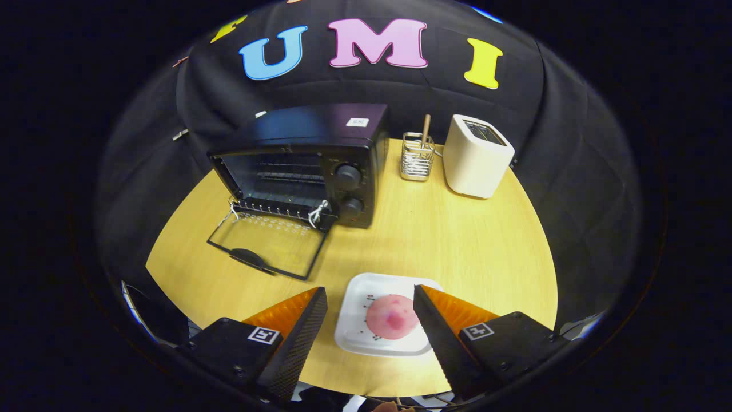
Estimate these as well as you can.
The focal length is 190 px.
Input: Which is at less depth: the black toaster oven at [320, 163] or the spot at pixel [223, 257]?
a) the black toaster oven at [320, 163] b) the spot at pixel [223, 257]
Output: a) the black toaster oven at [320, 163]
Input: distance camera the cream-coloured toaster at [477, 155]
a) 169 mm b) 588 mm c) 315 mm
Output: c) 315 mm
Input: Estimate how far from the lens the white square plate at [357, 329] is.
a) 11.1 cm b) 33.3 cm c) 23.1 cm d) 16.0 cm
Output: c) 23.1 cm
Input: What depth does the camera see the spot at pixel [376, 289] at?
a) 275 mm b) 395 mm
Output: a) 275 mm
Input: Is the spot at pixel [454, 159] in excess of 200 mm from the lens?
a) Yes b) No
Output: a) Yes
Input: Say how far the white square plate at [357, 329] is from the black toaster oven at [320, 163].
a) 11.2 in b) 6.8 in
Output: a) 11.2 in
